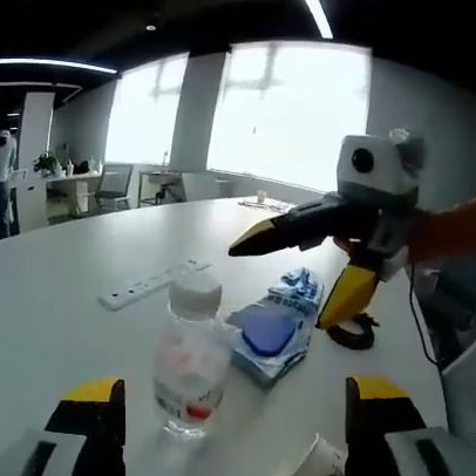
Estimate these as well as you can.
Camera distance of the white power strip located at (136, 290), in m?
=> 0.451
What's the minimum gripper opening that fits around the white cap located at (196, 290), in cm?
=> 3.1
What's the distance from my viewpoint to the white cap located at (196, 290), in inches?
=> 5.5
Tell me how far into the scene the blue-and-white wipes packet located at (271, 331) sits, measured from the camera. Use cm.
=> 38.9
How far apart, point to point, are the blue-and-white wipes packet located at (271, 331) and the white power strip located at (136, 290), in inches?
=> 10.4
